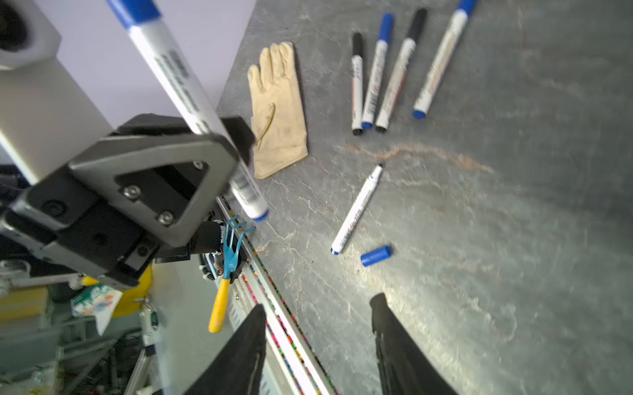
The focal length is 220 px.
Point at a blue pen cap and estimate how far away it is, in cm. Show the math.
Pixel: (370, 258)
Edges: (361, 262), (390, 250)
Size in the image = sqrt((390 - 361)^2 + (262 - 250)^2) = 31 px
Actual size ≈ 3.6 cm
Depth = focal length * actual size / size in the image = 220 * 3.6 / 31 = 25.5 cm
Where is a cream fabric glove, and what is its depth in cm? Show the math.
Pixel: (278, 122)
Edges: (273, 44), (281, 168)
Size in the image = sqrt((281 - 273)^2 + (168 - 44)^2) = 124 px
Actual size ≈ 23.8 cm
Depth = focal length * actual size / size in the image = 220 * 23.8 / 124 = 42.2 cm
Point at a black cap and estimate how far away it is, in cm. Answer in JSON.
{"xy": [414, 32], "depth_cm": 25.7}
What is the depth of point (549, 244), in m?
0.176
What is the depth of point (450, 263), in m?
0.218
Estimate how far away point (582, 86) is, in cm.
17.5
